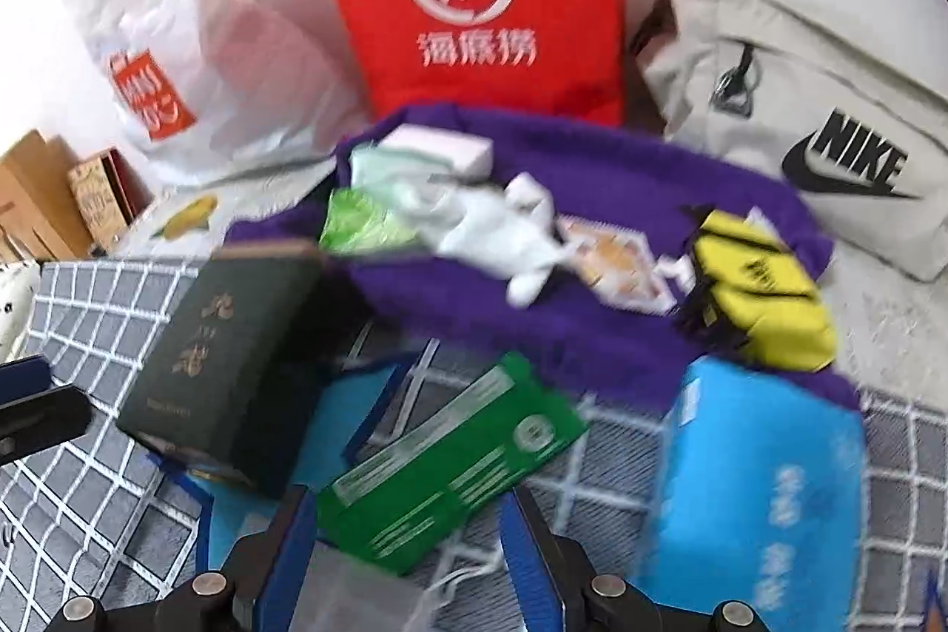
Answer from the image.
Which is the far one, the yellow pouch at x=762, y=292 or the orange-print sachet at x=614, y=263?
The orange-print sachet.
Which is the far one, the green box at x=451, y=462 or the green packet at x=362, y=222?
The green packet.
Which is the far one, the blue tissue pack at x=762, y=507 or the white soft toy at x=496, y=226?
The white soft toy.
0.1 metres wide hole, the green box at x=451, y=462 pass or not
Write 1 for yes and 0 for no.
1
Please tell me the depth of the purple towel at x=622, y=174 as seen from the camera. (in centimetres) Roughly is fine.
29 centimetres.
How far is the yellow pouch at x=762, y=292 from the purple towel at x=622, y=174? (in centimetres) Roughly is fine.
17 centimetres.
